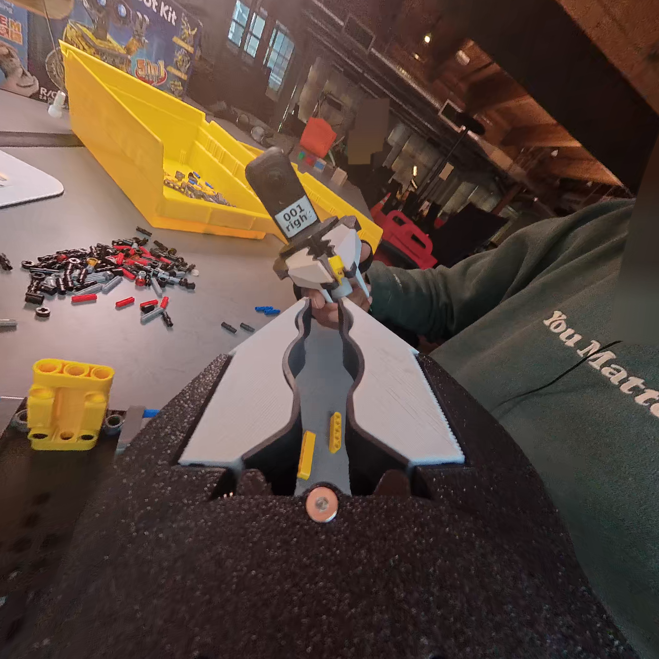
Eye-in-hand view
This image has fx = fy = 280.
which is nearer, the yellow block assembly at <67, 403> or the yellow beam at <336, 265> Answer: the yellow block assembly
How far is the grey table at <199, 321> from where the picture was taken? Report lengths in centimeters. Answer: 27.5 centimeters
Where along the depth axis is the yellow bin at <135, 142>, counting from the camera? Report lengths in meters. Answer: 0.317 meters
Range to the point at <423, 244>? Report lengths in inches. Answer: 47.7 inches
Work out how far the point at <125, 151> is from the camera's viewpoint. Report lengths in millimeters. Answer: 338 millimeters
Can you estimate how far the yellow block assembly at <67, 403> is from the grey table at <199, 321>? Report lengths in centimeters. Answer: 16.1 centimeters
